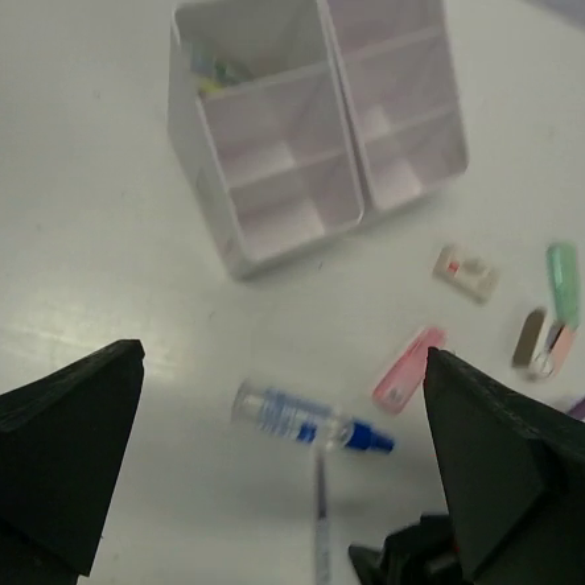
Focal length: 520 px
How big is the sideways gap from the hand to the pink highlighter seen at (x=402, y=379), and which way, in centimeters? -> 8.8 cm right
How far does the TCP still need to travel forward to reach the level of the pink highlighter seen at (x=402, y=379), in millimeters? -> 138 mm
